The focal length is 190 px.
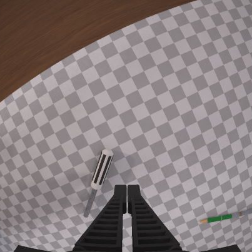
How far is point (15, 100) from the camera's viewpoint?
22.2cm

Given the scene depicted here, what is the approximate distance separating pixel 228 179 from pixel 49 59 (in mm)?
991

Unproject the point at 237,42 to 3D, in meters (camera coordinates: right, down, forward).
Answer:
(0.149, -0.111, 0.206)

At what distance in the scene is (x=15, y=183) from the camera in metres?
0.239

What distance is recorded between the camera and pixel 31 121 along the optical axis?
225 millimetres

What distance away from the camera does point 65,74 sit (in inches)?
8.53

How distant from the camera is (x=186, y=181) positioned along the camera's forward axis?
0.764 ft

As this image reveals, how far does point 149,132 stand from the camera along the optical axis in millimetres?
225

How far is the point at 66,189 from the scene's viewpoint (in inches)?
9.36

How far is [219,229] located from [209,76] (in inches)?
9.09

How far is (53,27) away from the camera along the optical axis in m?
0.902

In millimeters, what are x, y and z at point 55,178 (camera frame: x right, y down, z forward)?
(-95, 70, 236)

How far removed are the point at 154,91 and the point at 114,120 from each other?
0.058m

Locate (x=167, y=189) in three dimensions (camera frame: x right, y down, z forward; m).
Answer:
(0.054, 0.083, 0.235)

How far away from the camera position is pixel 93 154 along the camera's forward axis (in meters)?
0.230
